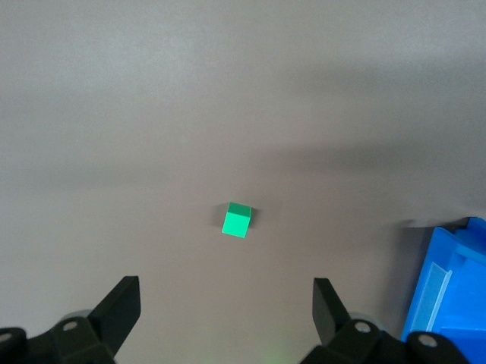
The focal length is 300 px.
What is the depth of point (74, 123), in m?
0.41
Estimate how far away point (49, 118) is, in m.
0.41
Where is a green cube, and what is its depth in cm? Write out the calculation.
Position in the image: (238, 215)
Edge pixels: (233, 235), (241, 204)
Apparent size = sqrt((241 - 233)^2 + (235 - 204)^2) = 32 px
Physical size ≈ 4.7 cm
Depth = focal length * physical size / apparent size = 300 * 4.7 / 32 = 44.1 cm
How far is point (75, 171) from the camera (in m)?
0.44
